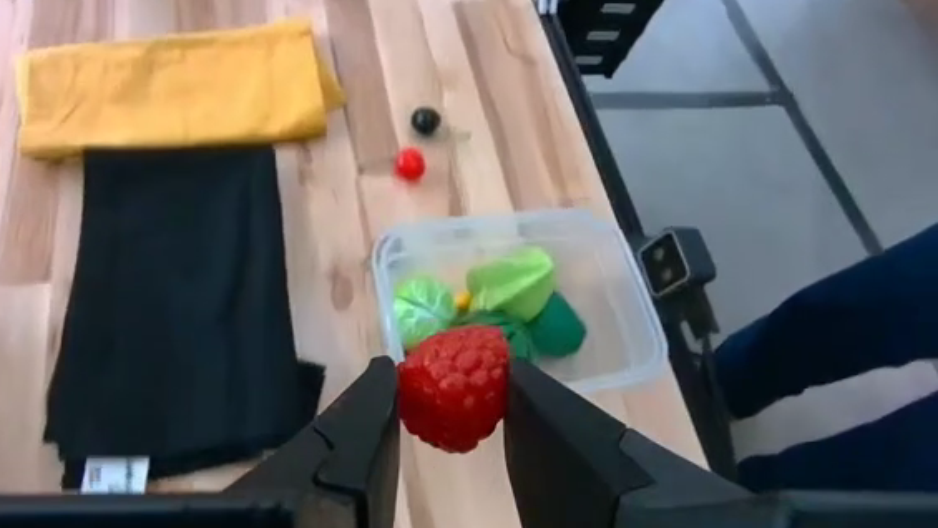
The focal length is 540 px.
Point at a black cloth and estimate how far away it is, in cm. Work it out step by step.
Pixel: (175, 306)
Opposite edges: (65, 320), (289, 313)
Apparent size = √((289 − 65)² + (320 − 313)²) = 224 px
Actual size ≈ 14.7 cm
Depth = focal length × actual size / apparent size = 540 × 14.7 / 224 = 35.4 cm
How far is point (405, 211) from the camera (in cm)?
44.3
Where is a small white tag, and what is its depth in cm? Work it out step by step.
Pixel: (120, 474)
Opposite edges: (83, 474), (148, 474)
Apparent size = 148 − 83 = 65 px
Actual size ≈ 3.7 cm
Depth = focal length × actual size / apparent size = 540 × 3.7 / 65 = 30.7 cm
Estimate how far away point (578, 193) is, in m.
0.48
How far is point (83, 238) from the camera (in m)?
0.38
